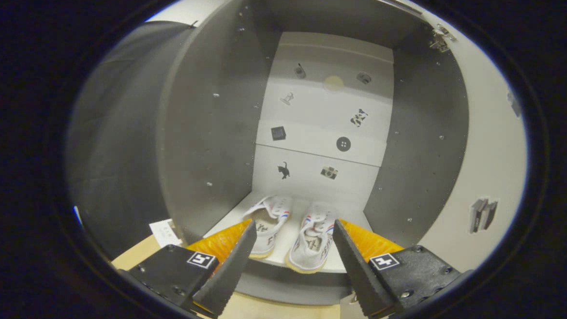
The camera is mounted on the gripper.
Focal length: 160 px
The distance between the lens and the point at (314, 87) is 374 mm.
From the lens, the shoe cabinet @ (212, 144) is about 240 mm away.
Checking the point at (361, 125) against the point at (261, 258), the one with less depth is the point at (261, 258).
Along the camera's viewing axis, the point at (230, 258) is 82 mm out.
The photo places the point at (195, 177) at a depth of 210 mm.
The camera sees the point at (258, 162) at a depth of 438 mm.
